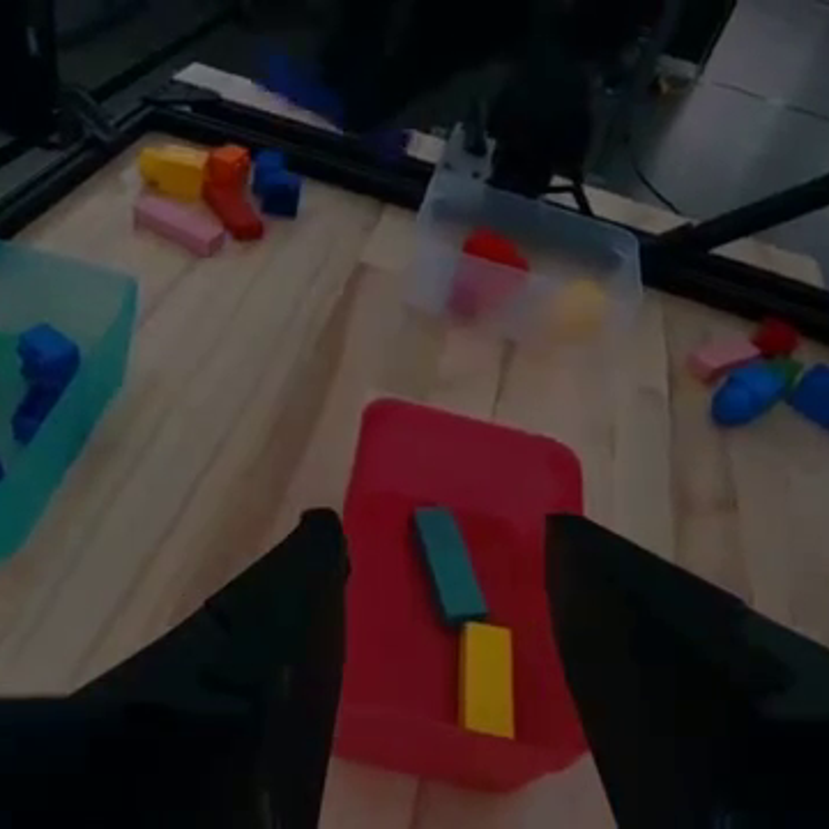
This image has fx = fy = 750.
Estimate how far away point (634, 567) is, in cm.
8.5
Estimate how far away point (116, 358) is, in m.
0.45
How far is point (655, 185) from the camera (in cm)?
285.3
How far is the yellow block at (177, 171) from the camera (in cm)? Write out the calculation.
Physical span ≈ 5.9 cm
Edge pixels: (138, 166), (204, 176)
Apparent span = √((204 − 138)² + (176 − 166)²) = 67 px
Depth = focal length × physical span ÷ apparent span = 750 × 5.9 ÷ 67 = 66.0 cm
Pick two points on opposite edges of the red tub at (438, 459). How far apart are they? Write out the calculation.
Physical span ≈ 19.0 cm
Edge pixels: (459, 783), (470, 419)
Apparent span = √((470 − 459)² + (783 − 419)²) = 364 px
